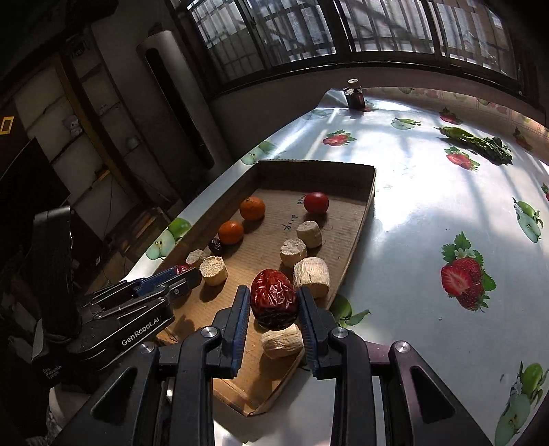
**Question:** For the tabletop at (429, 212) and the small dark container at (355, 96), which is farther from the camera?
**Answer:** The small dark container.

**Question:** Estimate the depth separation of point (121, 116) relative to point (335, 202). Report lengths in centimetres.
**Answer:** 99.6 centimeters.

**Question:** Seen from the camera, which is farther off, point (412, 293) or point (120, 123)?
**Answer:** Point (120, 123).

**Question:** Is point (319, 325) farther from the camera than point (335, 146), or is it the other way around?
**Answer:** Point (335, 146).

